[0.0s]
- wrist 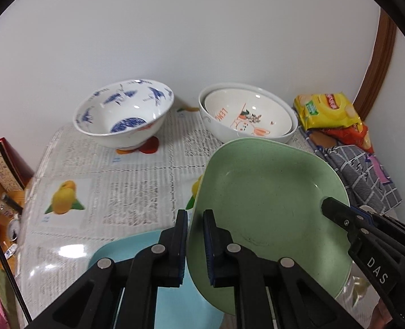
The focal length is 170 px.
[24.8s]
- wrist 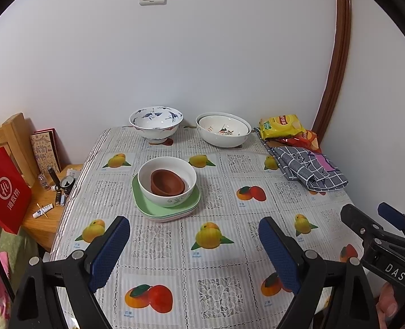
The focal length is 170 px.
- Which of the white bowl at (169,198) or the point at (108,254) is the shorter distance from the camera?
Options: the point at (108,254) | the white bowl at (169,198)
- the point at (108,254)
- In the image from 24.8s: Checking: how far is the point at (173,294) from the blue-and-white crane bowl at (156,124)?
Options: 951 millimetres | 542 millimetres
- 542 millimetres
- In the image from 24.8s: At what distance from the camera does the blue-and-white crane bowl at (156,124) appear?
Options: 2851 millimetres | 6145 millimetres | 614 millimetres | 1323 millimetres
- 614 millimetres
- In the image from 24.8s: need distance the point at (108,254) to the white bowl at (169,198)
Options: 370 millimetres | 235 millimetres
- 235 millimetres
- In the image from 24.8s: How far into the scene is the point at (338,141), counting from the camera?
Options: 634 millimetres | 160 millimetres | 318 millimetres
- 634 millimetres
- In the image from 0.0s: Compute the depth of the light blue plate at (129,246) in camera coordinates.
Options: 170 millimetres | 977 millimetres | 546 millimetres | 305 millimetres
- 170 millimetres
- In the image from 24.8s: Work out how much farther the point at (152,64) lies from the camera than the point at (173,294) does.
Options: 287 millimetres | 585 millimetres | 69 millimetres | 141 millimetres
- 287 millimetres
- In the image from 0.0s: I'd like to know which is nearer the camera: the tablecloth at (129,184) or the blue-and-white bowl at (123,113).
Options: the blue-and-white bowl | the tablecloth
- the tablecloth
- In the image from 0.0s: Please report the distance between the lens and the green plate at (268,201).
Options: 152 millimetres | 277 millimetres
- 152 millimetres
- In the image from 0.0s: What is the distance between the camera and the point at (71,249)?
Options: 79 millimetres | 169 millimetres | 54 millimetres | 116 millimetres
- 169 millimetres
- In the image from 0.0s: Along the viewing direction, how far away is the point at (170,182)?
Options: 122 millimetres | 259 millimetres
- 259 millimetres
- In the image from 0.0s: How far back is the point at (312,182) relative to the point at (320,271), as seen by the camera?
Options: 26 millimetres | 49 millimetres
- 49 millimetres
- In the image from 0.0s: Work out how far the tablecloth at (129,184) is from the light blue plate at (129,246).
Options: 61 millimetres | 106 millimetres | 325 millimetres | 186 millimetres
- 106 millimetres
